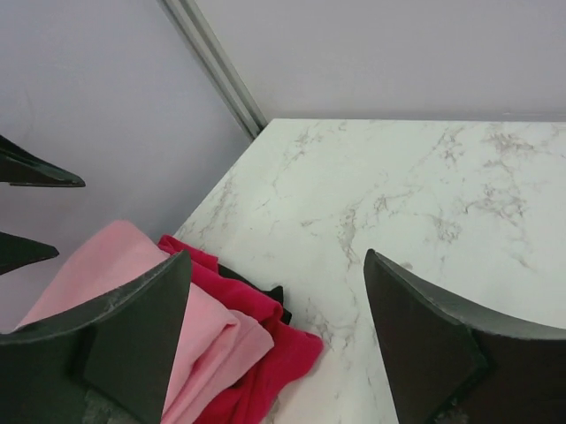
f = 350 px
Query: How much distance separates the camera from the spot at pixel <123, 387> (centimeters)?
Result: About 8.8 centimeters
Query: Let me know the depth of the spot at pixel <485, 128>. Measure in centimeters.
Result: About 32.0 centimeters
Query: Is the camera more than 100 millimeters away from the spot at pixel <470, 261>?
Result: Yes
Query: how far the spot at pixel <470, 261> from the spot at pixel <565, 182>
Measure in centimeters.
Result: About 9.3 centimeters
